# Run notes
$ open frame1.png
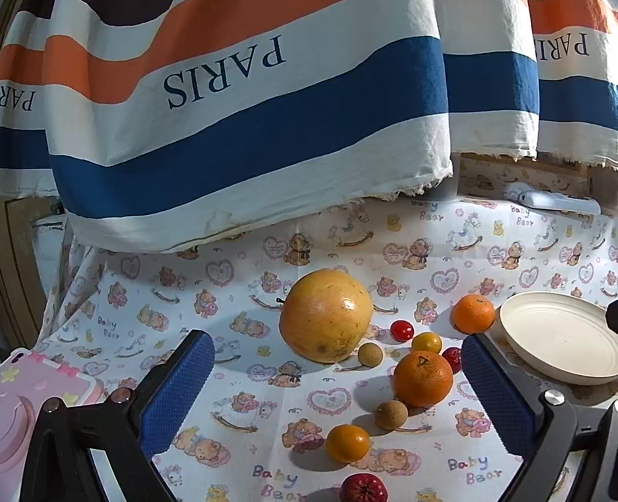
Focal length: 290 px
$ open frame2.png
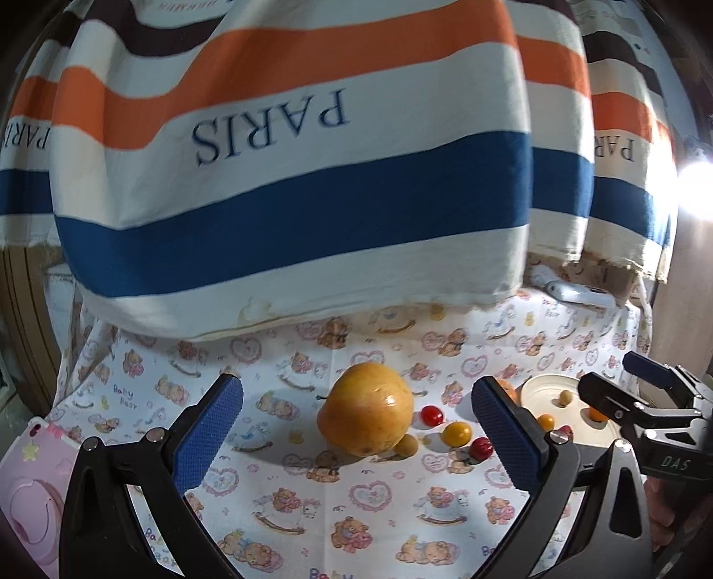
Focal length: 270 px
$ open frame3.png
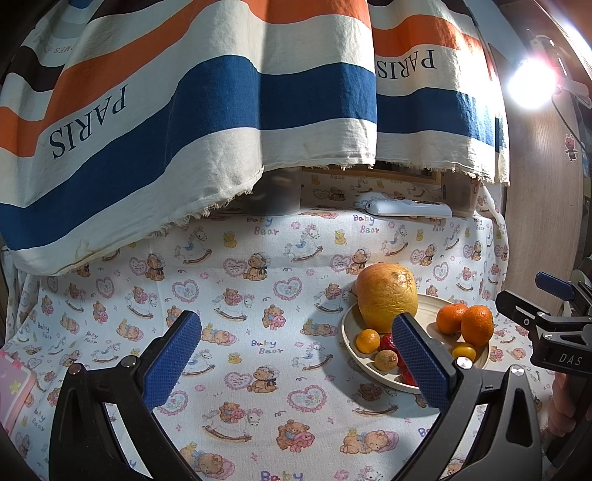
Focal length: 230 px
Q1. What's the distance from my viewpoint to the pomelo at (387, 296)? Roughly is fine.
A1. 23 centimetres

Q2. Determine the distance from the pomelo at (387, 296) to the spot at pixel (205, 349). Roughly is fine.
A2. 22 centimetres

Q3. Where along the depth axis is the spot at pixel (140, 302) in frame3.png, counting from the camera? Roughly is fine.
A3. 25 centimetres

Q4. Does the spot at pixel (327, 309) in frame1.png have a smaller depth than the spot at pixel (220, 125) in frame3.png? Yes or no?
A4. No

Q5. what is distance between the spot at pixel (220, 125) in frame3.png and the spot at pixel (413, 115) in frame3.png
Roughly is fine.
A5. 27 centimetres

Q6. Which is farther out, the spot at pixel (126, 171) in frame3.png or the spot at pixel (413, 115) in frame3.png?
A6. The spot at pixel (413, 115) in frame3.png

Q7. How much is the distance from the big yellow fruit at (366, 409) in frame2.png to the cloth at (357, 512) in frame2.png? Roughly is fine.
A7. 9 centimetres

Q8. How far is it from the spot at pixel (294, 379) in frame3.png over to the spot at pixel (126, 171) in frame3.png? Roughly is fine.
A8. 26 centimetres

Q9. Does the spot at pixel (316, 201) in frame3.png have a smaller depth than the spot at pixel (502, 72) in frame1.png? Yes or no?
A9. No

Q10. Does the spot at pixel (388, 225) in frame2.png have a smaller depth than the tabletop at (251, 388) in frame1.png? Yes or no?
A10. Yes

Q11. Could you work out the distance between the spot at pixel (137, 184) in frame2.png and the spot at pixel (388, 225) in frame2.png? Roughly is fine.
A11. 21 centimetres

